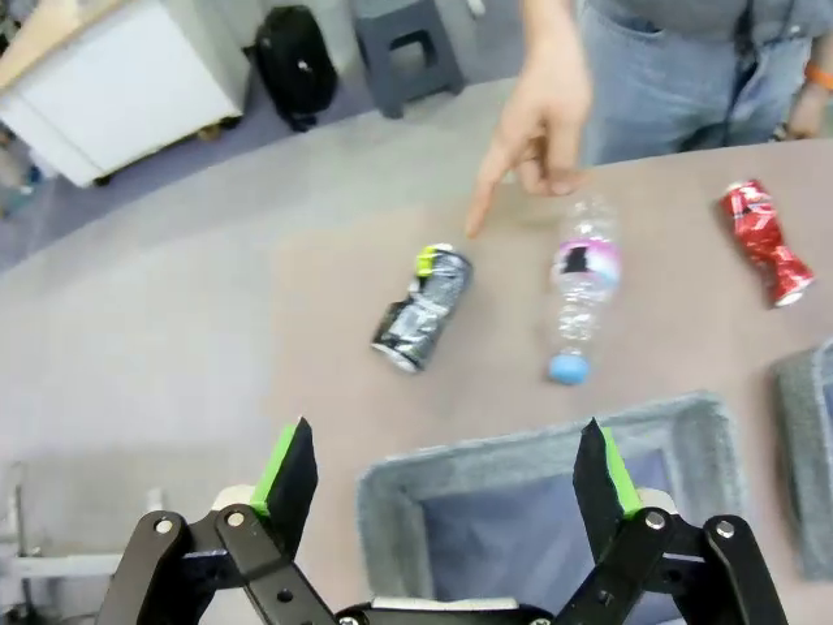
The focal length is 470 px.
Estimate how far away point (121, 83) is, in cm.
145.6
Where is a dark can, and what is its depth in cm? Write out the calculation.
Pixel: (423, 309)
Opposite edges: (392, 363), (455, 251)
Size in pixels = sqrt((455 - 392)^2 + (363 - 251)^2) = 129 px
True size: about 11.2 cm
Depth = focal length * true size / size in pixels = 470 * 11.2 / 129 = 40.8 cm
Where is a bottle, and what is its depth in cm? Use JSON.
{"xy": [582, 289], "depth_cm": 37.9}
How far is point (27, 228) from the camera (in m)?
2.046
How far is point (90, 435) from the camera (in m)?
1.465
